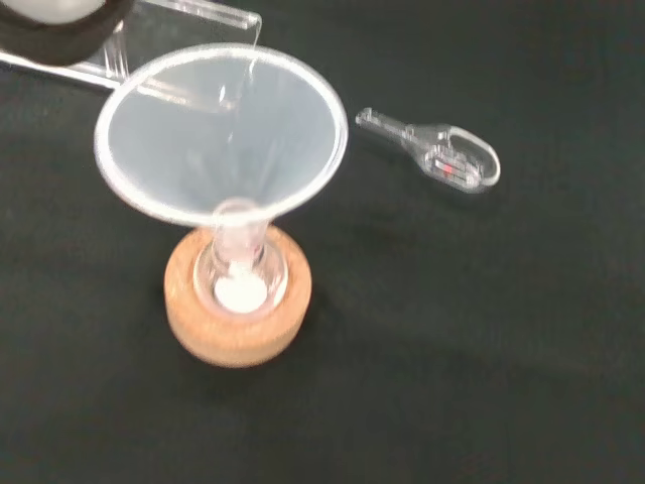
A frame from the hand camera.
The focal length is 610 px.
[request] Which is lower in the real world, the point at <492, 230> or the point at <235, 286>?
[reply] the point at <492, 230>
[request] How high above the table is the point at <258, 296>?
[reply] 3.5 centimeters
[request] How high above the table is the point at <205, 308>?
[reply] 2.9 centimeters
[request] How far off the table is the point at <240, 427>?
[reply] 0.0 centimeters
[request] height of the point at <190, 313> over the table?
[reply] 2.9 centimeters
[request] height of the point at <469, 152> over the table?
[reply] 1.5 centimeters
